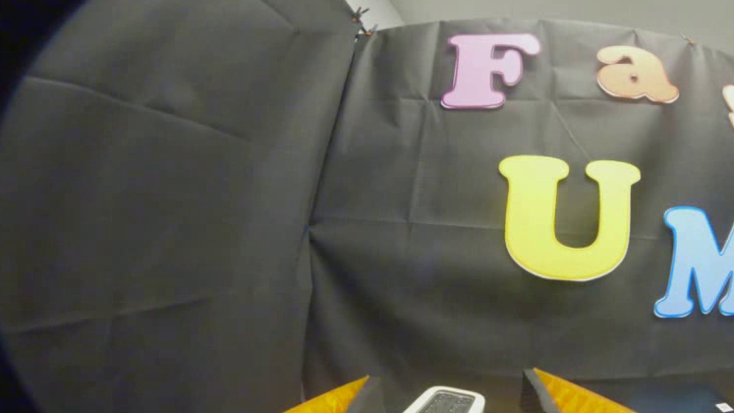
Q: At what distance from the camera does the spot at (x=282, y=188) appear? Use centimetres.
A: 77.5
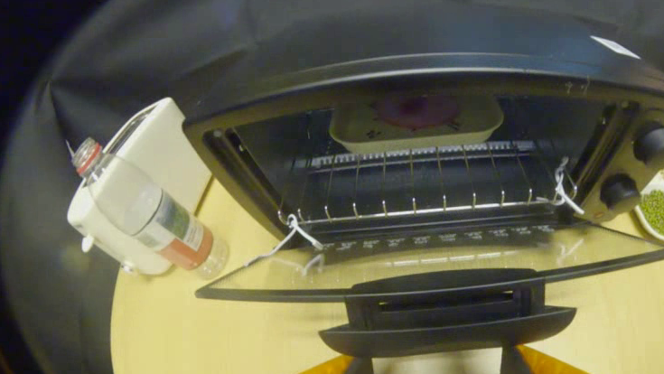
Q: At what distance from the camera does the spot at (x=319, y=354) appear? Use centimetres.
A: 20.7
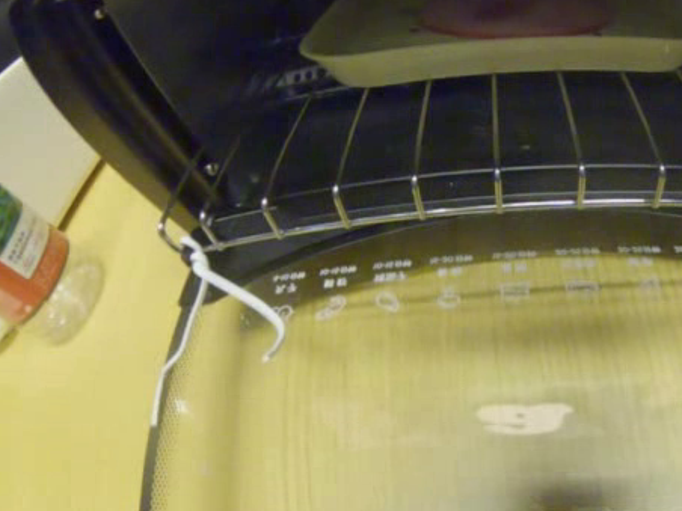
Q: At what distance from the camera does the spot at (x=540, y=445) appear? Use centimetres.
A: 13.2
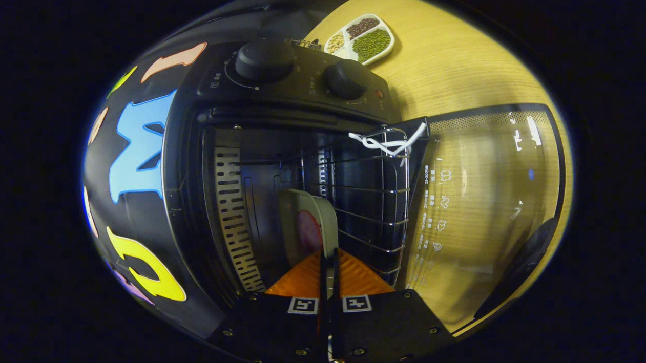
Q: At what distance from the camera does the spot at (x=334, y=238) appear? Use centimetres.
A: 13.8
